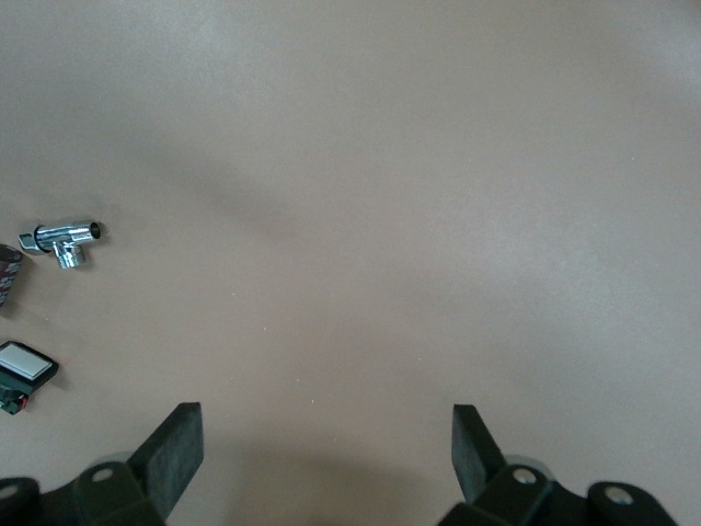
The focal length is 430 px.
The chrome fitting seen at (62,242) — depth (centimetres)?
About 35.3cm.
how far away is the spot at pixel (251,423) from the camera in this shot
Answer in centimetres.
About 41.2cm.
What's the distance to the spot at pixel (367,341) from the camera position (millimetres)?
About 393mm.
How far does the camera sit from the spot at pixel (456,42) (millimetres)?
About 336mm.
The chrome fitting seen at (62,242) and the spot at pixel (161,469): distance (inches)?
About 12.2in.
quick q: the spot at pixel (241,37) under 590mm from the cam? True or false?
True.
